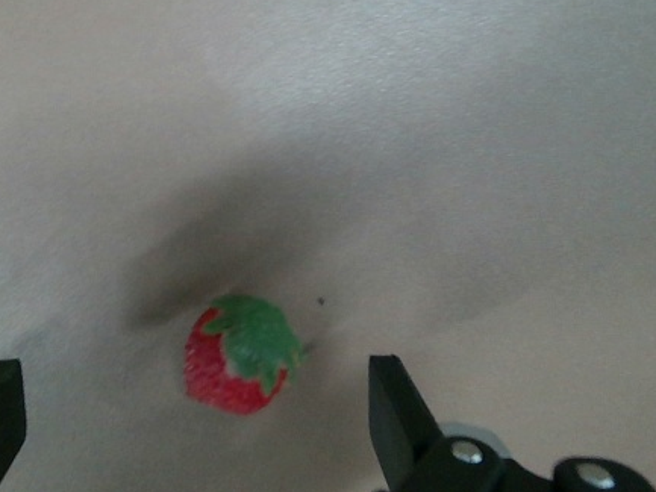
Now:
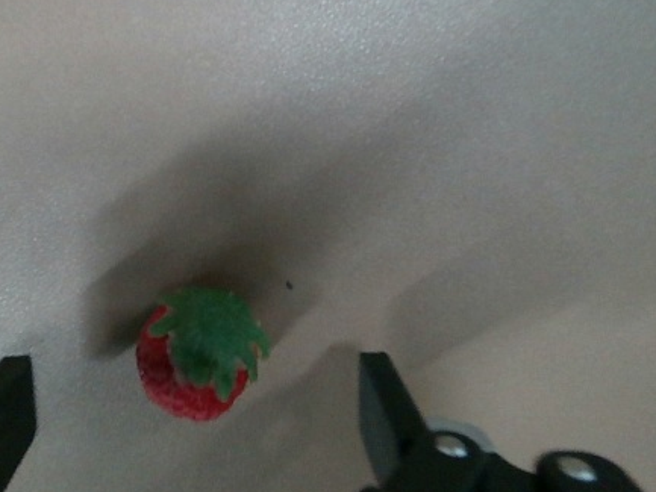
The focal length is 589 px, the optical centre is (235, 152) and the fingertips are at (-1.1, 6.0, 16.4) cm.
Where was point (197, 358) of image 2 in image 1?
[246, 355]
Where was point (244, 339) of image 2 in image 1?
[286, 343]
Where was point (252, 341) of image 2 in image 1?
[291, 345]
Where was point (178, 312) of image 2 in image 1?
[229, 315]
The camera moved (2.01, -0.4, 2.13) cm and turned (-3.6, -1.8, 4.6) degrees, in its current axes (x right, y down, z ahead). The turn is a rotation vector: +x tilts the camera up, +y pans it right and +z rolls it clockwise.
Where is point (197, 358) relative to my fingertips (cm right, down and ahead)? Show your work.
Match in image 1: (246, 355)
Lens distortion: small
Corrected for the turn = (246, 355) rotated by (3.6, 1.8, -4.6) degrees = (279, 312)
Disparity in x = 279 - 197 = 82 px
Pixels from centre = 279 - 235 = 44 px
Depth = (focal length * move right - pixels from centre * move ahead) / disparity = (589 * 2.01 - 44 * 2.13) / 82 = (1183.89 - 93.72) / 82 = 1090.17 / 82 = 13.3 cm
Right of the camera = (x - centre x) * depth / focal length = (197 - 235) * 13.3 / 589 = -0.9 cm
Down from the camera = (y - centre y) * depth / focal length = (358 - 152) * 13.3 / 589 = 4.7 cm
From the fingertips = (right, down, depth) - fingertips = (-0.9, 4.7, 13.3) - (-1.1, 6.0, 16.4) = (0.2, -1.3, -3.1) cm
Between the fingers? maybe
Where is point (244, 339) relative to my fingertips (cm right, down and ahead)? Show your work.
Match in image 1: (286, 343)
Lens distortion: small
Corrected for the turn = (286, 343) rotated by (3.6, 1.8, -4.6) degrees = (317, 298)
Disparity in x = 317 - 244 = 73 px
Pixels from centre = 317 - 235 = 82 px
Depth = (focal length * move right - pixels from centre * move ahead) / disparity = (589 * 2.01 - 82 * 2.13) / 73 = (1183.89 - 174.66) / 73 = 1009.23 / 73 = 13.8 cm
Right of the camera = (x - centre x) * depth / focal length = (244 - 235) * 13.8 / 589 = 0.2 cm
Down from the camera = (y - centre y) * depth / focal length = (339 - 152) * 13.8 / 589 = 4.4 cm
From the fingertips = (right, down, depth) - fingertips = (0.2, 4.4, 13.8) - (-1.1, 6.0, 16.4) = (1.3, -1.6, -2.6) cm
Between the fingers? no
